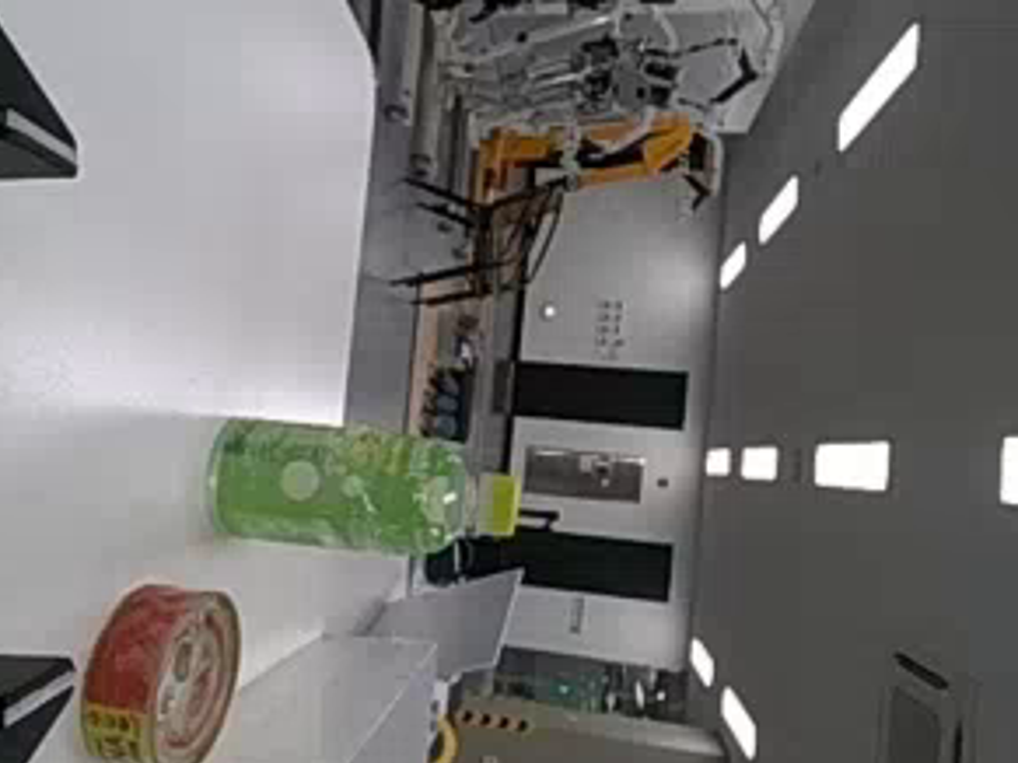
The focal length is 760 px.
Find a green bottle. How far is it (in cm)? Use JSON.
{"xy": [313, 484], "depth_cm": 36.6}
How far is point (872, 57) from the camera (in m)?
5.346
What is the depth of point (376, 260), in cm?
380.9
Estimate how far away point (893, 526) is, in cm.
414.3
